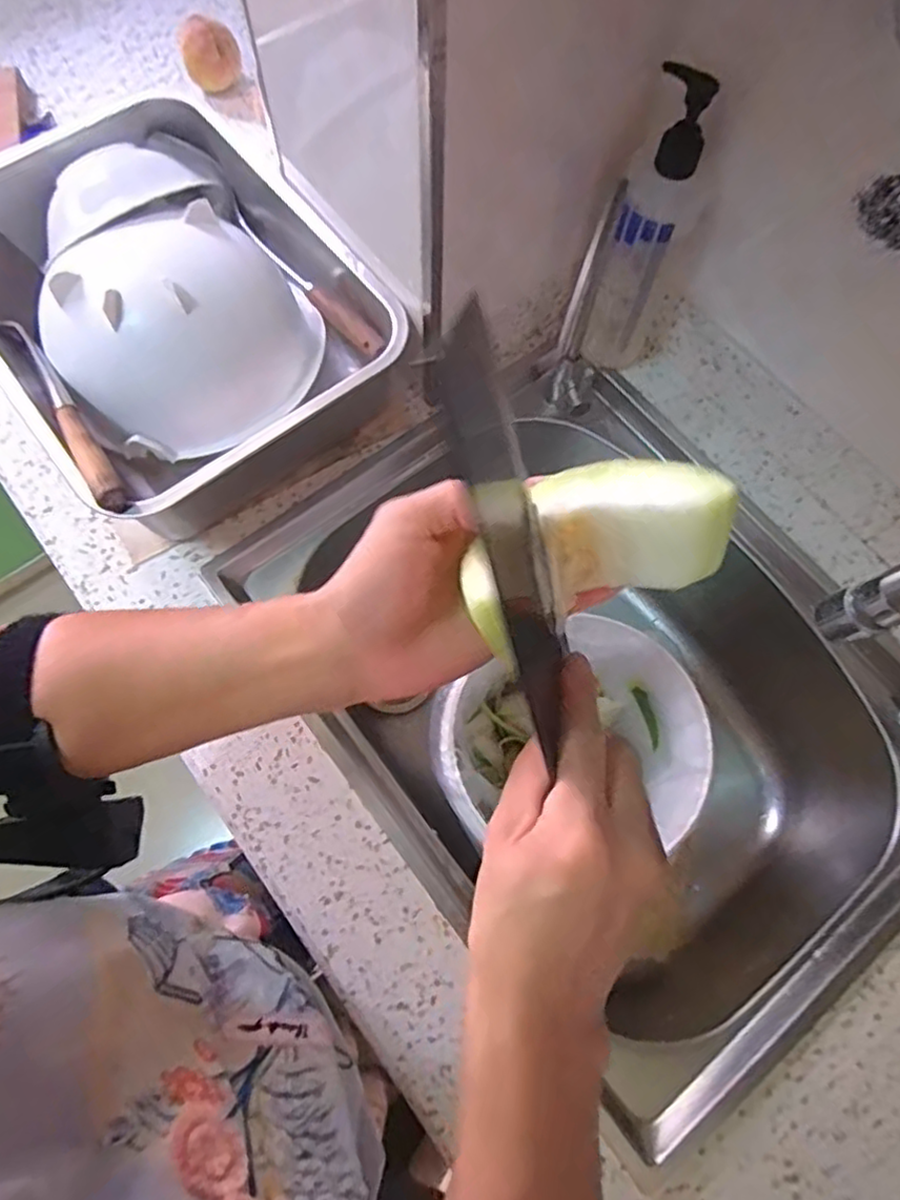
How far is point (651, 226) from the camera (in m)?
0.521
